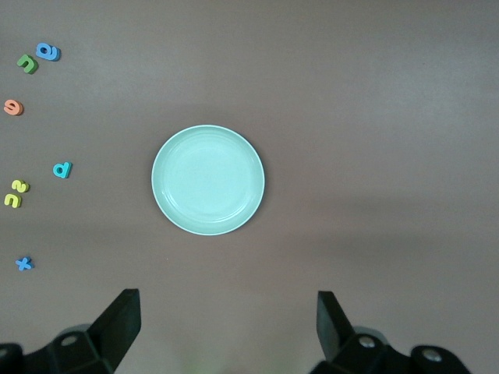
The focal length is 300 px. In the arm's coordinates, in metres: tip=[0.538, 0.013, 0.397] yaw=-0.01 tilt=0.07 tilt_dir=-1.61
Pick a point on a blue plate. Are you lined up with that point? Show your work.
Blue plate: pixel (208, 177)
Going straight down, the gripper lands at: (243, 182)
Offset right in the picture: about -0.065 m
Offset up in the picture: about 0.009 m
Picture right, in the arm's axes = (cos(yaw), sin(yaw)) = (cos(-0.01), sin(-0.01)) = (1.000, -0.010)
Picture up, in the arm's axes = (-sin(yaw), cos(yaw)) = (0.010, 1.000)
Move = offset right * picture right + offset up * picture up = -0.065 * (1.000, -0.010) + 0.009 * (0.010, 1.000) = (-0.065, 0.010) m
Goal = tip + move = (0.538, 0.013) + (-0.065, 0.010) = (0.473, 0.023) m
Distance to move = sqrt((-0.065)^2 + 0.010^2) = 0.066 m
Lined up (within 0.02 m)? 0.066 >= 0.02, so no
